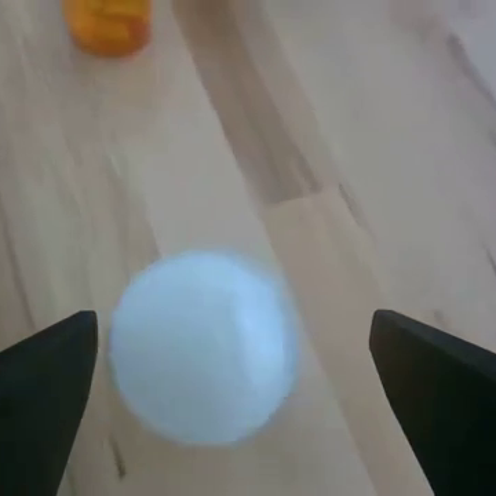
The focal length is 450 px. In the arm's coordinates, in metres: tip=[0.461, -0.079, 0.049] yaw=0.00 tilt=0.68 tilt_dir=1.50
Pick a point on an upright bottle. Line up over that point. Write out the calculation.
Upright bottle: pixel (205, 346)
Going straight down, the gripper lands at: (237, 326)
Offset right in the image ~ -0.009 m
Offset up in the image ~ -0.006 m
Image right, in the arm's axes = (cos(yaw), sin(yaw)) = (cos(0.00), sin(0.00)) = (1.000, 0.000)
Image up, in the arm's axes = (-sin(yaw), cos(yaw)) = (0.000, 1.000)
Move = offset right * image right + offset up * image up = -0.009 * (1.000, 0.000) + (-0.006) * (0.000, 1.000) = (-0.009, -0.006) m
Goal = tip + move = (0.461, -0.079) + (-0.009, -0.006) = (0.452, -0.085) m
Distance to move = sqrt((-0.009)**2 + (-0.006)**2) = 0.011 m
Lined up before the move (within 0.02 m)? 0.011 < 0.02, so yes
